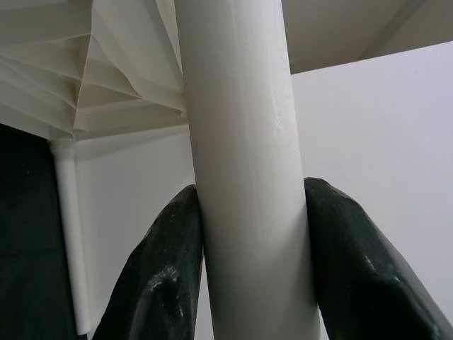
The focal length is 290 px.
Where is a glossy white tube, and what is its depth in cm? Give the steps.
Location: (241, 112)
Edge pixels: (195, 175), (300, 163)
Size in pixels = sqrt((300 - 195)^2 + (175 - 163)^2) = 106 px
Physical size: about 3.0 cm
Depth = focal length * physical size / size in pixels = 290 * 3.0 / 106 = 8.2 cm
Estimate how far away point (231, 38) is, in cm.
7.5
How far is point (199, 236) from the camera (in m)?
0.08
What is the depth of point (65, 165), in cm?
57.4
